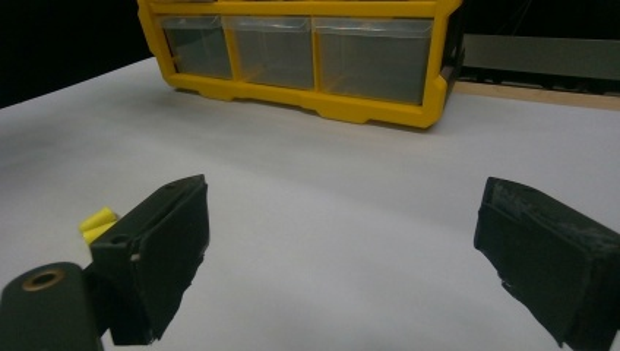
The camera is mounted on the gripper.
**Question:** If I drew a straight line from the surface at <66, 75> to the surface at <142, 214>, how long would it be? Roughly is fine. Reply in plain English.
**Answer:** Roughly 1145 mm in a straight line.

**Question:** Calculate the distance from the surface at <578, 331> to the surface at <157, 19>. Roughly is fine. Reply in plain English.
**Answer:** Roughly 497 mm.

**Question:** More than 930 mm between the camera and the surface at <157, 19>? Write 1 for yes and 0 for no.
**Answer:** 0

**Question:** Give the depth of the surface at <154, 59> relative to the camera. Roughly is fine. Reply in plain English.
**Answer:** About 642 mm from the camera.

